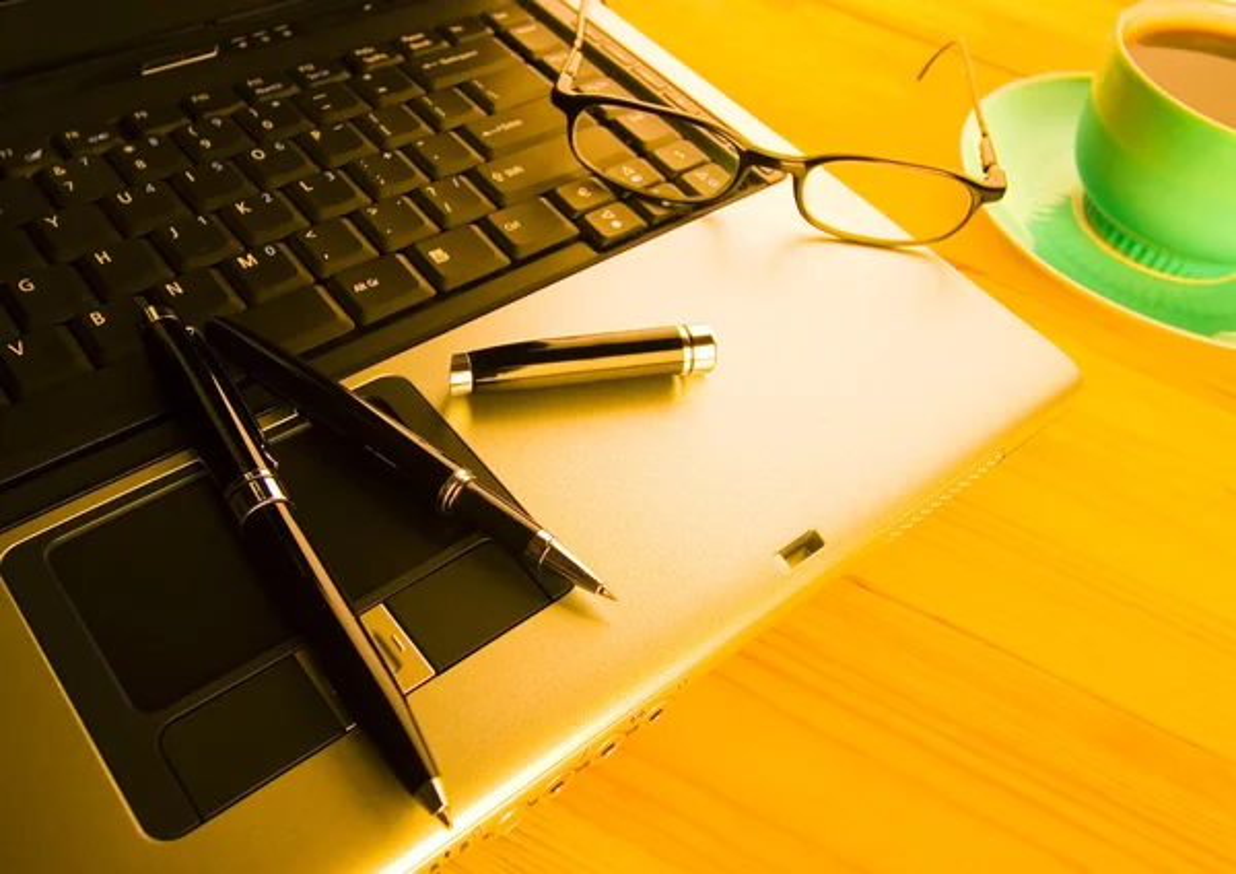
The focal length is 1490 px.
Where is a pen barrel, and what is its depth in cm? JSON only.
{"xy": [338, 642], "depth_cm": 29.7}
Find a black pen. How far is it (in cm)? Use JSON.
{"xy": [287, 551], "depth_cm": 30.5}
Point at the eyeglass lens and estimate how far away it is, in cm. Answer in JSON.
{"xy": [897, 196], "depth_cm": 45.8}
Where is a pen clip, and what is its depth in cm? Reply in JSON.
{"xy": [233, 394], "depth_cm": 32.9}
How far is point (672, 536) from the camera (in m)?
0.330
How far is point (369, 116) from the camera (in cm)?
40.0
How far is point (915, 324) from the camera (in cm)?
38.3
